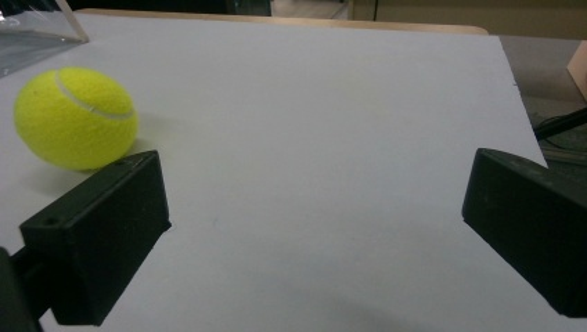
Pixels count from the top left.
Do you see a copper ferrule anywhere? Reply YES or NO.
NO

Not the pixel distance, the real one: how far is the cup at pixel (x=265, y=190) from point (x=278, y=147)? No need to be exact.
Cup not visible

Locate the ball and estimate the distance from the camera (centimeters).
(x=74, y=118), 17 centimeters

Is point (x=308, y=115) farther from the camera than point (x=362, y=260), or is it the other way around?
Point (x=308, y=115)

